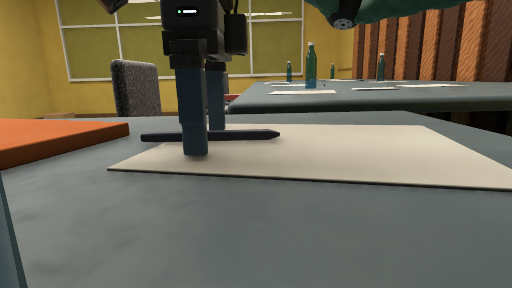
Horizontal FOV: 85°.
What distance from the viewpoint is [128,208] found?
0.524 feet

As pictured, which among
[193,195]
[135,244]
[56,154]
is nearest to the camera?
[135,244]

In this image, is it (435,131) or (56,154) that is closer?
(56,154)

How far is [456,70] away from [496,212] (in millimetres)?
2464

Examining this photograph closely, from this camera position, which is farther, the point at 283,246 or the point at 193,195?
the point at 193,195

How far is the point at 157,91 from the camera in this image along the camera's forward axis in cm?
157.0

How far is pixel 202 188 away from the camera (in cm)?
18.6

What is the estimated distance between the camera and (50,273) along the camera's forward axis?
107 millimetres

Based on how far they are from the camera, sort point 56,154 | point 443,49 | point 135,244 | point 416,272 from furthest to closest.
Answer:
point 443,49 → point 56,154 → point 135,244 → point 416,272

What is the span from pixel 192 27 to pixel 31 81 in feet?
22.42

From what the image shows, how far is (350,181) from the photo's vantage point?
0.18 m

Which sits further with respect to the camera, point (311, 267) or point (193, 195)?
point (193, 195)

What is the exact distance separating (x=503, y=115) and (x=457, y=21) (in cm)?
78.7

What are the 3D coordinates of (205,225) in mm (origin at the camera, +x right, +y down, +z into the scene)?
(-25, 40, 139)

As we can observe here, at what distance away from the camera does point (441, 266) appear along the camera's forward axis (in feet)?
0.34

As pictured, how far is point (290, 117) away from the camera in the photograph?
1.613 feet

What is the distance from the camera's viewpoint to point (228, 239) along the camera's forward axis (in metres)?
0.13

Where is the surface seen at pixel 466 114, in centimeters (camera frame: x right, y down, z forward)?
(146.3, -20.5, 195.3)

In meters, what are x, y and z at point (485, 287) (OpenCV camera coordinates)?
(0.077, 0.048, 0.094)

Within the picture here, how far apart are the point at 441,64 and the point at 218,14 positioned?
2534mm

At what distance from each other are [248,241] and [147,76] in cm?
147.6

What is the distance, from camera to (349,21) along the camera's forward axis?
2.447 ft

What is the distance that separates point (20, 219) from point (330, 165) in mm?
196
